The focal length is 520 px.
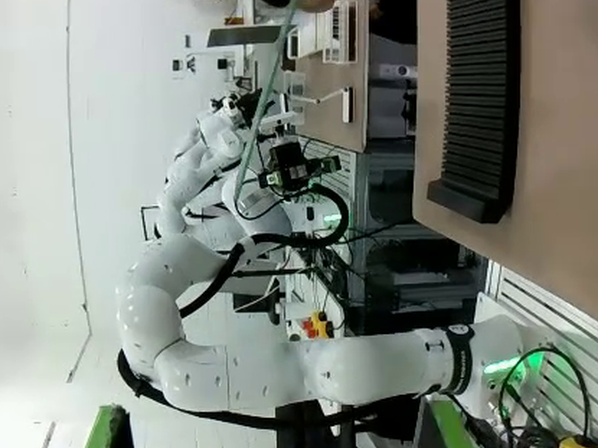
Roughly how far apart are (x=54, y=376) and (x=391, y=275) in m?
3.57

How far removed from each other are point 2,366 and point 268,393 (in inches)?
183.62

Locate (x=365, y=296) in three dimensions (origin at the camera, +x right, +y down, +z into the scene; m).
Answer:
(0.265, 0.283, 2.033)

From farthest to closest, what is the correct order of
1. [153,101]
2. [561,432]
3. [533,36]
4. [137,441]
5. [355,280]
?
[153,101] > [137,441] > [355,280] > [561,432] > [533,36]

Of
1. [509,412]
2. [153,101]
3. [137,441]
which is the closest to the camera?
[509,412]

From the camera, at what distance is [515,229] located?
0.68m

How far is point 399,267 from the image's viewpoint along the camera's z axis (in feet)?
7.50

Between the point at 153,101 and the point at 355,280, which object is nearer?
the point at 355,280

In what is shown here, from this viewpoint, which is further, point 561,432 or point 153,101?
point 153,101

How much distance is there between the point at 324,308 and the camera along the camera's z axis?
222.1 cm

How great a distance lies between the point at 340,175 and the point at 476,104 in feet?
4.42

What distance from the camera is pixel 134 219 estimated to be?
512.5 centimetres

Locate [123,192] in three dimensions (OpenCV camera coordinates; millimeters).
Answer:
(-1762, -338, 5020)

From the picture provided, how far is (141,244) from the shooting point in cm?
521.5

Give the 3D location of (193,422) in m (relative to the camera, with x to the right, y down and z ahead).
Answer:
(-0.818, 1.560, 3.811)

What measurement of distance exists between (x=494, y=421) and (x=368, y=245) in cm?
112.2

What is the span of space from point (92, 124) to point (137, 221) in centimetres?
109.2

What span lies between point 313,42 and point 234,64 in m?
2.35

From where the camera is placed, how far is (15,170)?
4.62 m

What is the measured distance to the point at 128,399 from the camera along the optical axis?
4.05 meters

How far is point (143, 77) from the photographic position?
477.4 cm

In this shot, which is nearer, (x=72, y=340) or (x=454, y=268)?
(x=454, y=268)

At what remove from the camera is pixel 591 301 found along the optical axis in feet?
1.73
